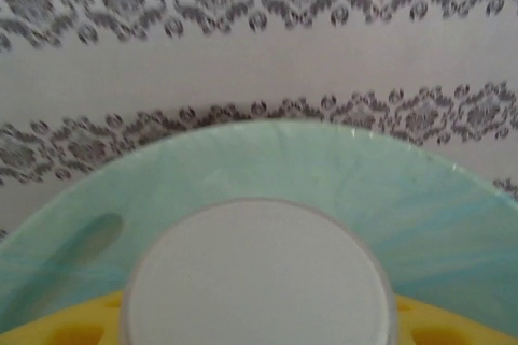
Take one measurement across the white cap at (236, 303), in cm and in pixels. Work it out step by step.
Physical size: about 4.1 cm
Edges: (123, 303), (394, 303)
Apparent size = 394 - 123 = 271 px
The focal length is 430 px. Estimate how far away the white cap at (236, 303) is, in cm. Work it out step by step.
Depth = focal length * physical size / apparent size = 430 * 4.1 / 271 = 6.5 cm
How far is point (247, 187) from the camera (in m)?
0.26
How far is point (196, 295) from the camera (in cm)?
6.4
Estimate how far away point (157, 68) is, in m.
0.32
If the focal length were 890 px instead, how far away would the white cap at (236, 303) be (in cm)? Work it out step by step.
Depth = focal length * physical size / apparent size = 890 * 4.1 / 271 = 13.5 cm
